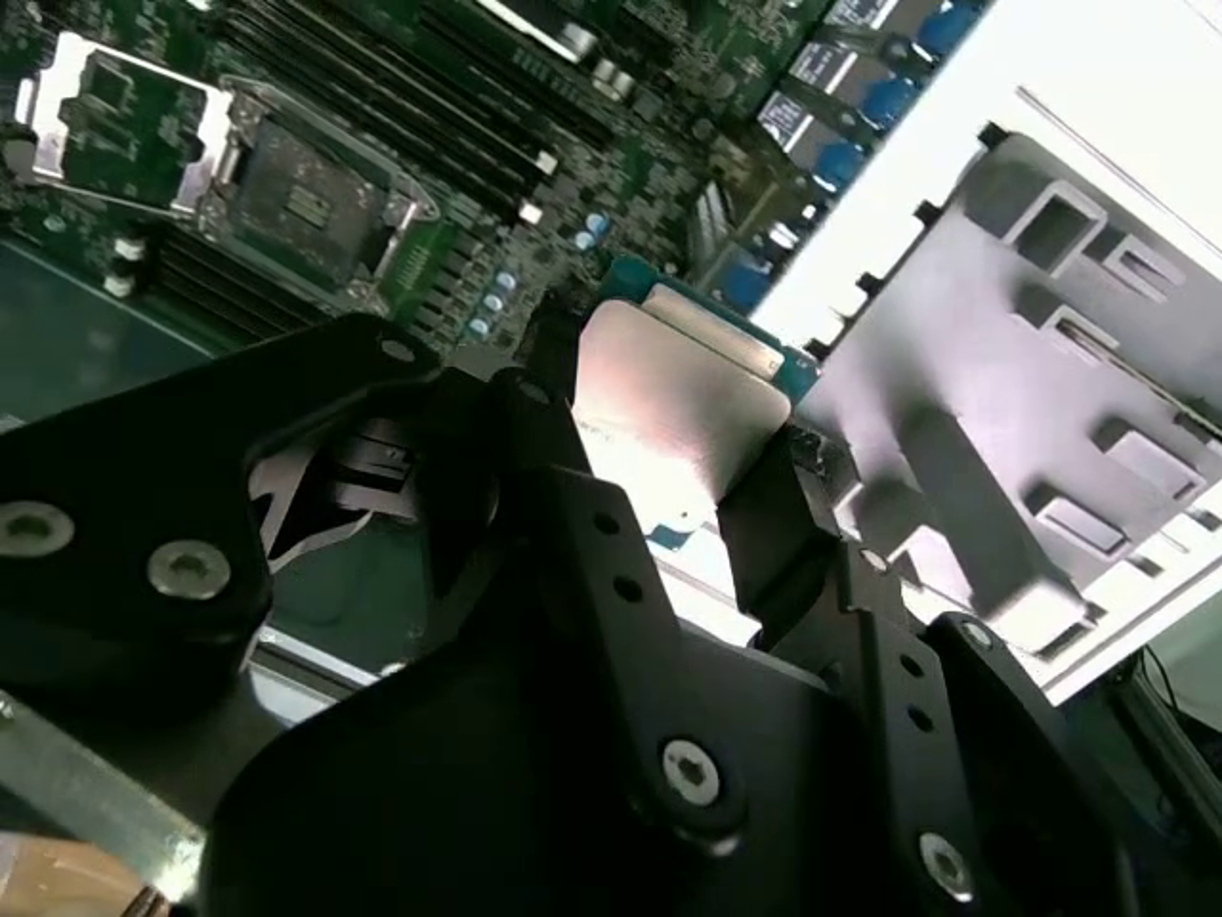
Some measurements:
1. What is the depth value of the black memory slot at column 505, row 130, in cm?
31.6cm
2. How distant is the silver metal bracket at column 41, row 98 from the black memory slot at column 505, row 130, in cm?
17.1cm
